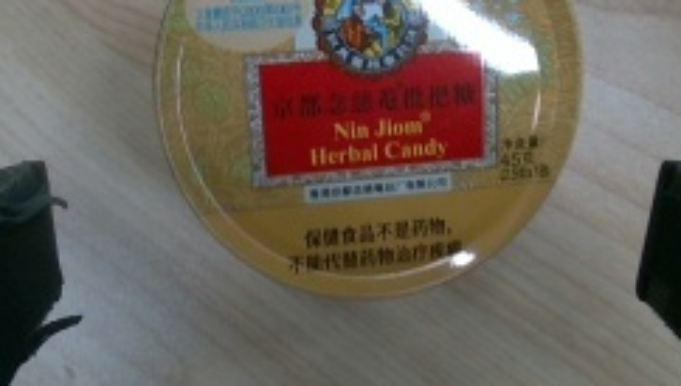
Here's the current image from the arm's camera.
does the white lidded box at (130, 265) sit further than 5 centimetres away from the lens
I don't see a white lidded box.
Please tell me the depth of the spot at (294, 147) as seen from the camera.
Close to 9.6 centimetres.
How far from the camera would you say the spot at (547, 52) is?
About 10.0 centimetres.
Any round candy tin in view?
Yes
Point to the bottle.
I don't see a bottle.
